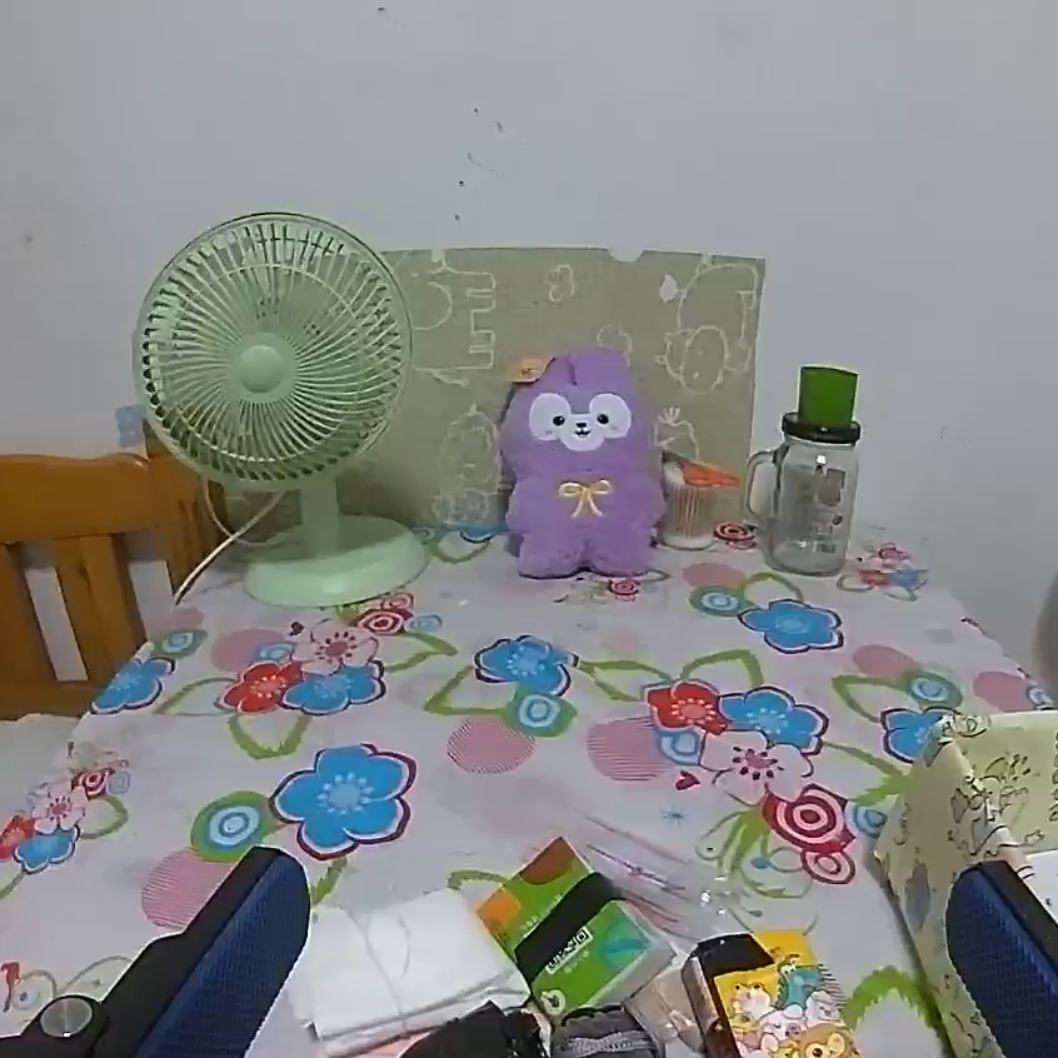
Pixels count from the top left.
hey, quick one: if someone slid the yellow patterned box near [1036, 779] over to the purple plush toy near [577, 429], would it be getting closer to the camera or farther from it?
(a) closer
(b) farther
Answer:
b
From what you can see, is the purple plush toy near [577, 429] too wide to fit between fingers opened to 8 cm?
(a) Yes
(b) No
Answer:
a
Direction check: does moving the yellow patterned box near [1036, 779] to the purple plush toy near [577, 429] mean going left or right in the image?
(a) left
(b) right
Answer:
a
In the camera image, is the purple plush toy near [577, 429] up or down from the yellow patterned box near [1036, 779]?
(a) up
(b) down
Answer:
a
